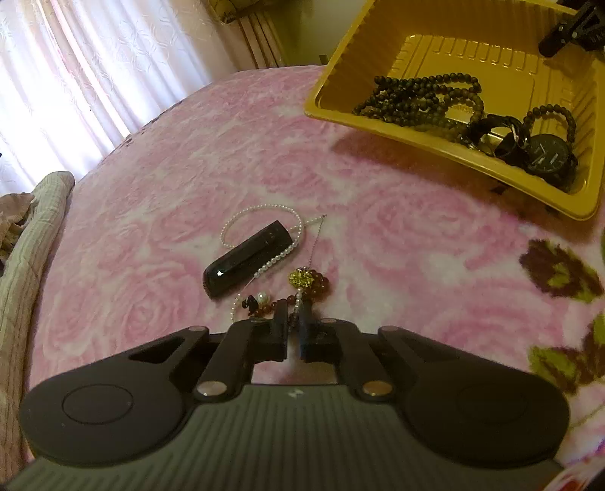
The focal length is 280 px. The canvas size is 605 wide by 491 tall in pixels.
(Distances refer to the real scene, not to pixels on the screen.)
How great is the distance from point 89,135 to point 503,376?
6.218 ft

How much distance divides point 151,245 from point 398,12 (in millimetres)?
408

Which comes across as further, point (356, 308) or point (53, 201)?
point (53, 201)

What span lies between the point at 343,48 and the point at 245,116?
32.2 cm

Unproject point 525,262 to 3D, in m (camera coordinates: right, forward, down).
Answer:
(0.139, 0.128, 0.015)

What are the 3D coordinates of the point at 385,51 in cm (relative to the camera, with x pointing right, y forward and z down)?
(10.7, 26.5, -21.9)

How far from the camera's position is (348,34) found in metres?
0.246

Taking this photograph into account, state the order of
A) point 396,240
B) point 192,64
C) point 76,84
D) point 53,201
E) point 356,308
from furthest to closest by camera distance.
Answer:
1. point 192,64
2. point 76,84
3. point 53,201
4. point 396,240
5. point 356,308

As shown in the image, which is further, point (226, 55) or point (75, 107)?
point (226, 55)

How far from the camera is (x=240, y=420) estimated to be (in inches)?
1.92

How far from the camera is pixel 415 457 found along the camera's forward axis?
0.036 m

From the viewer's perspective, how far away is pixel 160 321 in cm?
20.4

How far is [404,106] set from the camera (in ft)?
0.796

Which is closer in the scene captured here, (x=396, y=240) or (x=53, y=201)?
(x=396, y=240)

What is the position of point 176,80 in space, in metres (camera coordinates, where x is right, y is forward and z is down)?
(-0.740, 1.449, -0.990)

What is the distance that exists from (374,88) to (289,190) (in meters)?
0.153

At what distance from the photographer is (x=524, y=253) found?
5.17 inches

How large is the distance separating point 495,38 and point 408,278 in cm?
28.1

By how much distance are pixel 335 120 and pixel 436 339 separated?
193mm

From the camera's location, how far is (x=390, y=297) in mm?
153

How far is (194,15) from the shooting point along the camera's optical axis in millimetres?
1264

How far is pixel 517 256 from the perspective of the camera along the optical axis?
0.436ft

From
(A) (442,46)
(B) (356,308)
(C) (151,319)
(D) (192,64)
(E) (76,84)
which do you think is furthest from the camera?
(D) (192,64)
